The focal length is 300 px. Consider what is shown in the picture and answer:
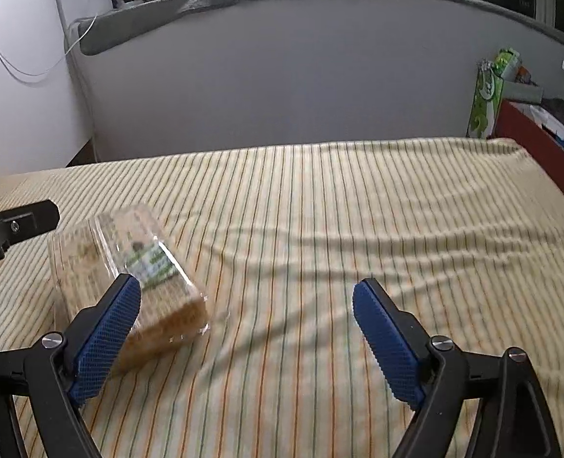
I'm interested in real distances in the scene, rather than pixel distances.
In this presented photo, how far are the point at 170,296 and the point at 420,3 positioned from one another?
76.2 centimetres

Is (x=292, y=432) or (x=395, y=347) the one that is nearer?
(x=395, y=347)

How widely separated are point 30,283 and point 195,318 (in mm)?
165

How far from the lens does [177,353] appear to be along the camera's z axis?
15.5 cm

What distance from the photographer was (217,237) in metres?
0.220

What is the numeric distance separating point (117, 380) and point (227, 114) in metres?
0.671

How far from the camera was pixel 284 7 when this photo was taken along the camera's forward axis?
51.8 centimetres

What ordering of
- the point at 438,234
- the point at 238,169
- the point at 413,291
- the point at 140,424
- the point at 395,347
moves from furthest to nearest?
the point at 238,169 > the point at 438,234 > the point at 413,291 > the point at 140,424 > the point at 395,347

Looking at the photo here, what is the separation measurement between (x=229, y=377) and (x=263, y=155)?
8.46 inches

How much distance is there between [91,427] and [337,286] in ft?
0.557

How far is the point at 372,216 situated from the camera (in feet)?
0.740

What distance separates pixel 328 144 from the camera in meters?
0.301

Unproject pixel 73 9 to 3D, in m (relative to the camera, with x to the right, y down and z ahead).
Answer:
(-0.529, -0.565, 0.481)

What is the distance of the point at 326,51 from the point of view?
595 millimetres

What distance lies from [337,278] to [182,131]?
0.665 meters

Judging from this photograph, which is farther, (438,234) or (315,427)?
(438,234)

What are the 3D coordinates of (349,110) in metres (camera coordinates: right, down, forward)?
(0.175, -0.291, 0.701)

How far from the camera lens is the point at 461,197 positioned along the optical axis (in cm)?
23.1

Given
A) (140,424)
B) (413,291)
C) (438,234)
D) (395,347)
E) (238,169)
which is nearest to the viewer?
(395,347)

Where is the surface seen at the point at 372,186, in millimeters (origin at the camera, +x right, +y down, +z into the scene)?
(78, -35, 250)

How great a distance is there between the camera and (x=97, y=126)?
0.680 meters

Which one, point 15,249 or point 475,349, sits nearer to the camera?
point 475,349

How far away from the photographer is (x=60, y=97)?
1.740ft
